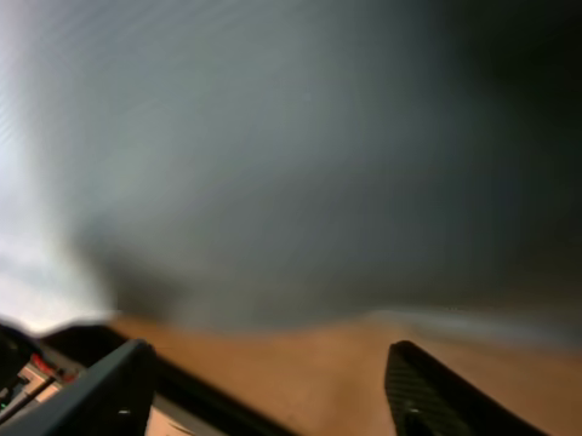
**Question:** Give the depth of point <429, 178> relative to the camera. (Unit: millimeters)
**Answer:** 69

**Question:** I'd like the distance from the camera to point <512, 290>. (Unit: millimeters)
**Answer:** 77

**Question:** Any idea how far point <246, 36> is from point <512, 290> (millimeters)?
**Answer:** 67

